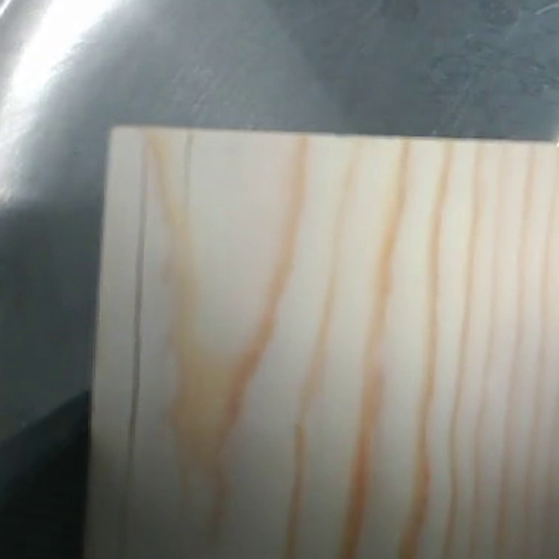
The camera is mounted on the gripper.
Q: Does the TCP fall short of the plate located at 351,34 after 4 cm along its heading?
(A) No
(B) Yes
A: (B) Yes
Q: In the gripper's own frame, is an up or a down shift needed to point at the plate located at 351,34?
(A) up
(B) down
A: (A) up
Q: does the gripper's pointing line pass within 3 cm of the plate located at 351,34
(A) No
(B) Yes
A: (A) No
